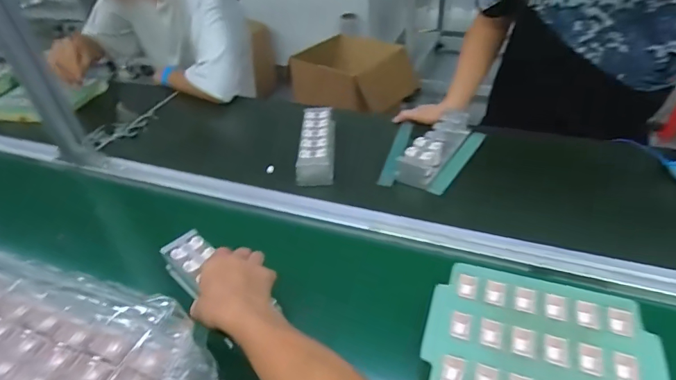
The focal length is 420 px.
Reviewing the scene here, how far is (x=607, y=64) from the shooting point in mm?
678

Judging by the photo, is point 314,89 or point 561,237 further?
point 314,89

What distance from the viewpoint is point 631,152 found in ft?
2.180

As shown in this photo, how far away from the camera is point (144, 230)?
1.208m

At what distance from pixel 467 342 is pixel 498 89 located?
2.243 feet

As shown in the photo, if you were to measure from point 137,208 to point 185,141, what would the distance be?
1.000 feet

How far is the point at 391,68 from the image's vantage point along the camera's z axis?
2.267 m

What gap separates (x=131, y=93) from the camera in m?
1.049

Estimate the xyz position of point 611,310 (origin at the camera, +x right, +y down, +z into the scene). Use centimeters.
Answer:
(30.3, 13.3, 46.7)

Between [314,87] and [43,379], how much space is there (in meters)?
1.730

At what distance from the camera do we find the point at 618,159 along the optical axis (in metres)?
0.674

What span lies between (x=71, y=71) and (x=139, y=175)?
33.7 cm

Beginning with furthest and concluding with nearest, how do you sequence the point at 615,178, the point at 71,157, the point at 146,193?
the point at 146,193 → the point at 71,157 → the point at 615,178

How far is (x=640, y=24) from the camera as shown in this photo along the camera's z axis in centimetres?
62.8

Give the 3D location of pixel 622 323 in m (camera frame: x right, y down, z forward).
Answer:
(0.307, 0.144, 0.456)

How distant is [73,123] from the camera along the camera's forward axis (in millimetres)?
795

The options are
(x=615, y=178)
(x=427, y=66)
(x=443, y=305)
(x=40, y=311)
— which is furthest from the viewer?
(x=427, y=66)

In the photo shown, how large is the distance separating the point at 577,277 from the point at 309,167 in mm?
414

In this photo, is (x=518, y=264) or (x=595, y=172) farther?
(x=595, y=172)

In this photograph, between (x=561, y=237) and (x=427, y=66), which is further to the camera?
(x=427, y=66)

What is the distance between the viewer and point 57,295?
1.315 feet

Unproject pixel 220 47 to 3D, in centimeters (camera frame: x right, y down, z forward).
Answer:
(-26.7, -32.4, 95.8)

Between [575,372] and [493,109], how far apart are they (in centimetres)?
69.1
